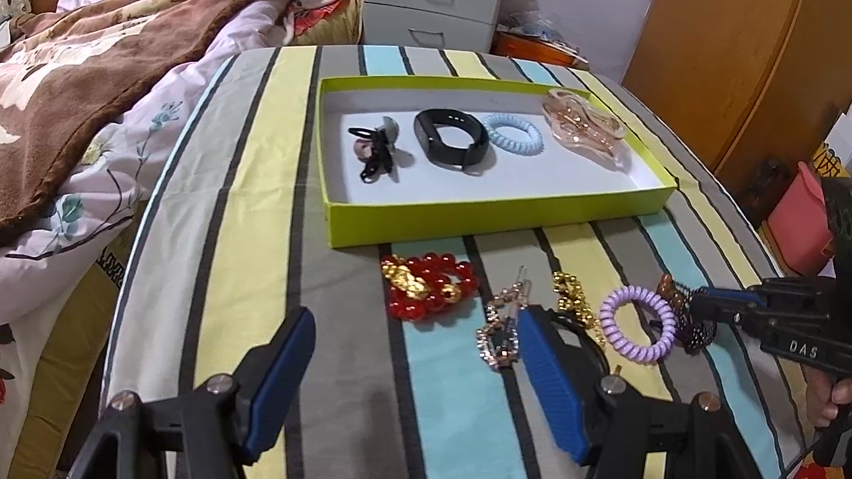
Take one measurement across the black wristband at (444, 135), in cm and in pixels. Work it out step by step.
Real size: about 5.6 cm
Endpoints: (415, 131), (488, 143)
Size in pixels = sqrt((488 - 415)^2 + (143 - 131)^2) = 74 px
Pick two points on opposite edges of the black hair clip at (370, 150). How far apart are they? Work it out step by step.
Real size: about 2.7 cm
Endpoints: (356, 154), (394, 144)
Size in pixels = sqrt((394 - 356)^2 + (154 - 144)^2) = 39 px
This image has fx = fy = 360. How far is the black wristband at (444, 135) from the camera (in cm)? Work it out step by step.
Distance from the camera = focal length * real size / size in pixels = 360 * 5.6 / 74 = 27.2 cm
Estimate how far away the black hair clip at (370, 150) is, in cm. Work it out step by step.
Distance from the camera = focal length * real size / size in pixels = 360 * 2.7 / 39 = 24.9 cm
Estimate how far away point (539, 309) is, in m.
0.109
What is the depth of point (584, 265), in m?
0.220
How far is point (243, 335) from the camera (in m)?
0.156
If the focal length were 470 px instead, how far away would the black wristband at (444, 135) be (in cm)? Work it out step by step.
Distance from the camera = focal length * real size / size in pixels = 470 * 5.6 / 74 = 35.6 cm
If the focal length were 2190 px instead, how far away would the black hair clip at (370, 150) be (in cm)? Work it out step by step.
Distance from the camera = focal length * real size / size in pixels = 2190 * 2.7 / 39 = 151.6 cm
